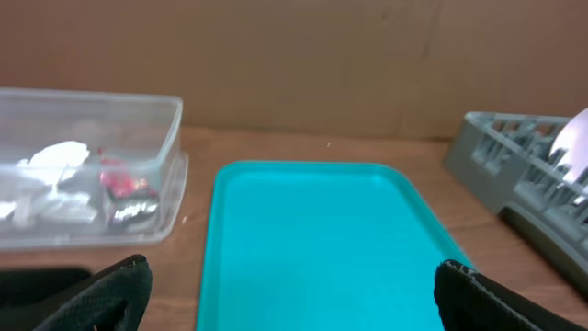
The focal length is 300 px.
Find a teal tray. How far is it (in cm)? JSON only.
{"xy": [329, 243], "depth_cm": 37.2}
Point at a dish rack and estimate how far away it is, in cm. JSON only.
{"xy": [501, 161], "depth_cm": 46.2}
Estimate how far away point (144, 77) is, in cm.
52.8
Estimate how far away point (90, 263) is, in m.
0.31
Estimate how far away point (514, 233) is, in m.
0.43
